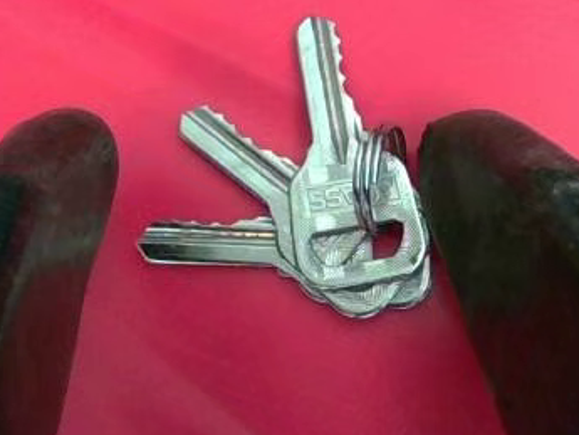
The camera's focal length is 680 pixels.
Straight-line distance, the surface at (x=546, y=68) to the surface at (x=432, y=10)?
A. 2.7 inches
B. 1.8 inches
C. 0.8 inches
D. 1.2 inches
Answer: C
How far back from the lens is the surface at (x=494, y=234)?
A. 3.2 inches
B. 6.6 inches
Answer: A
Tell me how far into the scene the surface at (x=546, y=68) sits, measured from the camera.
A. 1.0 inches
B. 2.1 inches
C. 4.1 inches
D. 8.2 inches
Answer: C
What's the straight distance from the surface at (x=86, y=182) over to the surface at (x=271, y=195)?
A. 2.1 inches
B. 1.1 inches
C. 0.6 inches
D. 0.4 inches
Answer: B
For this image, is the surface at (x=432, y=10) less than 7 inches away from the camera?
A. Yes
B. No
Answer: A
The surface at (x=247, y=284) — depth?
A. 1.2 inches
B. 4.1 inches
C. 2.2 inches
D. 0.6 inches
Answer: B
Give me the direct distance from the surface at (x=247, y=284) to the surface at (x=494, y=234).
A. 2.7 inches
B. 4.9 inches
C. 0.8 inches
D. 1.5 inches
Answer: D
